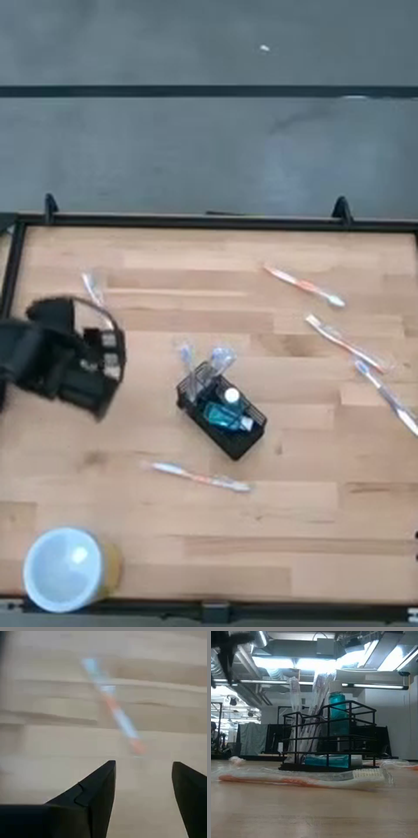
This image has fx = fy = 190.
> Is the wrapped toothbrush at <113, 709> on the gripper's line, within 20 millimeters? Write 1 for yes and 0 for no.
0
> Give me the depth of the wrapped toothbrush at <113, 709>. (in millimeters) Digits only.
312
